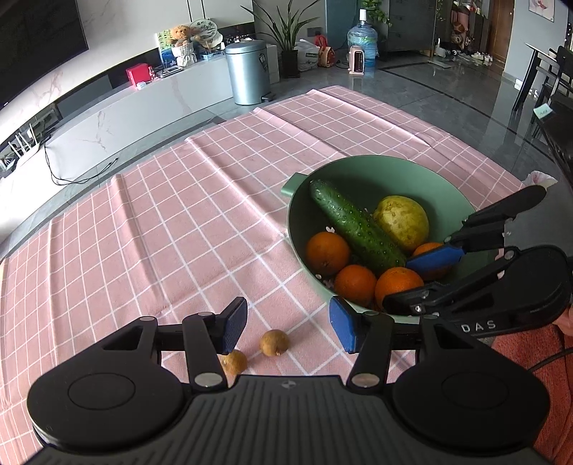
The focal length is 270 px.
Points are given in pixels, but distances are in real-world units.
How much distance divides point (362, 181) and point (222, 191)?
203 millimetres

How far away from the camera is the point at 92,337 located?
245 millimetres

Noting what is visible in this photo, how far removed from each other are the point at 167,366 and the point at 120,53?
181.2cm

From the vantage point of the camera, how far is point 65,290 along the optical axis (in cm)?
28.7

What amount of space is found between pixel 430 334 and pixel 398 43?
310.8 cm

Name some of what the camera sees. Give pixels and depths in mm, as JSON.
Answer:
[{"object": "pink checked tablecloth", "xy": [161, 232], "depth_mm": 341}]

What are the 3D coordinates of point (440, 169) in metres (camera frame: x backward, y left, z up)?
(-0.391, -0.259, 0.118)

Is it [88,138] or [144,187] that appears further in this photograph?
[88,138]

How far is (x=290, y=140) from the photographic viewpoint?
462 mm

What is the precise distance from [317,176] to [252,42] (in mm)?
1481

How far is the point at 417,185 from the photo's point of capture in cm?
28.5

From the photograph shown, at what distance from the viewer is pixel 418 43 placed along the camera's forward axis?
7.354 feet

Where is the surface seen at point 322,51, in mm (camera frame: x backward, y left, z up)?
(-1862, -293, 1603)

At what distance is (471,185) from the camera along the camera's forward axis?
14.36 inches

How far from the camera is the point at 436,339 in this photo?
74mm

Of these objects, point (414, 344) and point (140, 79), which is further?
point (140, 79)

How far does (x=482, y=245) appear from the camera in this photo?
0.16m
